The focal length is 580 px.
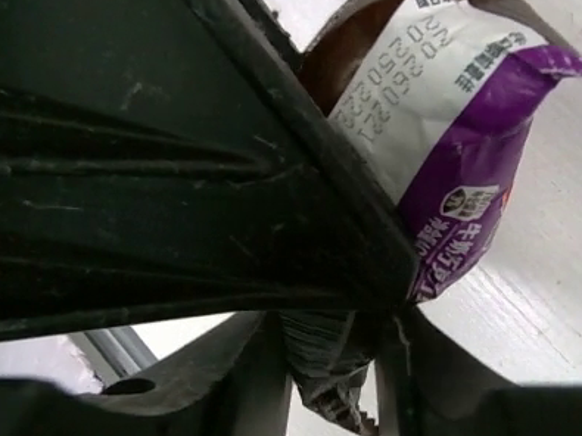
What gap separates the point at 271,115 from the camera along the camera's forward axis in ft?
0.265

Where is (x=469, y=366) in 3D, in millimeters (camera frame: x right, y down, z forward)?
(26, 22, 83)

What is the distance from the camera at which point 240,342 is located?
9.6cm

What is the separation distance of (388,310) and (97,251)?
53 millimetres

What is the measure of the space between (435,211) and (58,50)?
0.199 feet

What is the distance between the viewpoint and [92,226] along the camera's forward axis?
8.7cm

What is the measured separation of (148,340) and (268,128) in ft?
0.851

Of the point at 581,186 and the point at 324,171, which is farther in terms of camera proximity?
the point at 581,186

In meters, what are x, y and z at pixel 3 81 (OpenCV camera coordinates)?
(-0.036, -0.017, 0.076)

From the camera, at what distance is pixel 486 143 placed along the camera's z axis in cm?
8.9

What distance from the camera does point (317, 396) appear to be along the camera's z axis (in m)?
0.128

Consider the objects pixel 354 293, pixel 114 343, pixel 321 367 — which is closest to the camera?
pixel 354 293

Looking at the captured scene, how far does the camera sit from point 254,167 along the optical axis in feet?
0.275

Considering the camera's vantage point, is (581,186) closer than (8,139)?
No

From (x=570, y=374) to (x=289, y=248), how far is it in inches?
6.20

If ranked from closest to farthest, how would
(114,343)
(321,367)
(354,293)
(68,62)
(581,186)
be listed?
(68,62) < (354,293) < (321,367) < (581,186) < (114,343)

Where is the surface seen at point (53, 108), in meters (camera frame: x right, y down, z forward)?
(-0.030, -0.014, 0.078)

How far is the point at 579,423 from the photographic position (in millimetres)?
31

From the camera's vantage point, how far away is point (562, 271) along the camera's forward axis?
19.5 centimetres

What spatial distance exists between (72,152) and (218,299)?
3.1cm

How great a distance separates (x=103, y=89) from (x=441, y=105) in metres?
0.049

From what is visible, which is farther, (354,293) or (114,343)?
(114,343)

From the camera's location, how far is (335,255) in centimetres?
9.3
